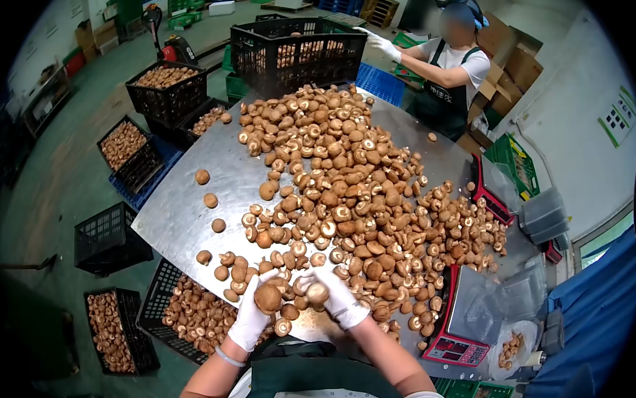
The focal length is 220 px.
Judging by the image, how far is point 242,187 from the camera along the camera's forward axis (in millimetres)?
665

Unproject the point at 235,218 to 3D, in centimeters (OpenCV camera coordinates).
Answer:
(-24.1, 5.7, 60.9)

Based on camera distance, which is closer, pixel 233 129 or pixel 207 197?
pixel 207 197

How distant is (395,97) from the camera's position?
97.12 inches

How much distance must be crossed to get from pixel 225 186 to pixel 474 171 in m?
1.13

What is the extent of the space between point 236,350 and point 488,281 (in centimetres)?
75.4

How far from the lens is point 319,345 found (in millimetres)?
409

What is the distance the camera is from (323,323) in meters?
0.51

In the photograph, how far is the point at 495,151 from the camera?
1.43 m

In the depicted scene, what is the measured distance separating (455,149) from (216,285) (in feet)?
4.09

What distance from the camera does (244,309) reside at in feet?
1.19

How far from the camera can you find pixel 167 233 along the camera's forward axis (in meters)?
0.54

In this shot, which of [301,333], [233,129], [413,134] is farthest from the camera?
[413,134]

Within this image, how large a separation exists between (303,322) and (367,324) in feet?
0.68

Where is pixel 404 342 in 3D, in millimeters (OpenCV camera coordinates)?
(272, 444, 535)

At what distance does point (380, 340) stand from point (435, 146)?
96.2cm

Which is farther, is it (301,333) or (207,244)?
(207,244)

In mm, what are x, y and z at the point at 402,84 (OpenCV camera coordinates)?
(1239, -1697, 2742)

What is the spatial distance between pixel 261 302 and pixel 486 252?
0.94m

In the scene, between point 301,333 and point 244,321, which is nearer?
point 244,321

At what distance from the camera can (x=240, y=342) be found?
33.5 centimetres

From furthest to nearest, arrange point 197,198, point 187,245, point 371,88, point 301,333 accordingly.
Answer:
point 371,88 → point 197,198 → point 187,245 → point 301,333

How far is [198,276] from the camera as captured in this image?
1.660 feet
